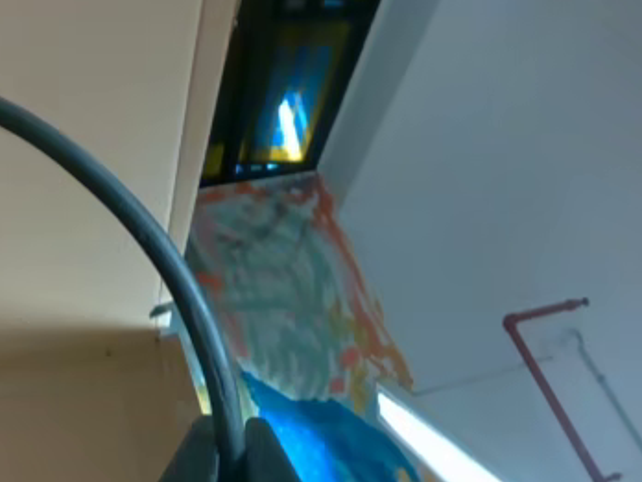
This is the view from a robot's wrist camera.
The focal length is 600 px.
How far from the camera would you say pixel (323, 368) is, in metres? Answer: 3.192 m
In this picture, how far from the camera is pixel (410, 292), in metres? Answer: 3.444 m
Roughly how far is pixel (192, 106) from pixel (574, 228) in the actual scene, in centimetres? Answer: 215.2 cm
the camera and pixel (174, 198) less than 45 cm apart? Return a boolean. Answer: False
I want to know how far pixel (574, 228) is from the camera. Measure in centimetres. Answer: 248.3 cm
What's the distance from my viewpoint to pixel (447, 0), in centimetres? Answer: 263.2 cm
